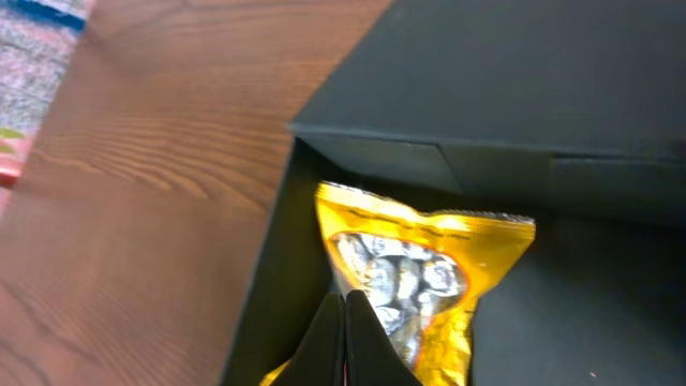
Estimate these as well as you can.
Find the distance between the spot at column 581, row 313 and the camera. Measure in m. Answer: The camera is 0.162 m from the spot at column 581, row 313.
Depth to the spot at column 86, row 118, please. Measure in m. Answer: About 0.511 m.
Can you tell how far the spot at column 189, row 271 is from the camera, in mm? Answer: 306 mm from the camera.
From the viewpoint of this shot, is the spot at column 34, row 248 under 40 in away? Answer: Yes
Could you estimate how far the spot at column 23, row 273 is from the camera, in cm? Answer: The depth is 47.8 cm.
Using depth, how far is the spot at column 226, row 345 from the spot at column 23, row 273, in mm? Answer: Straight line: 415 mm.
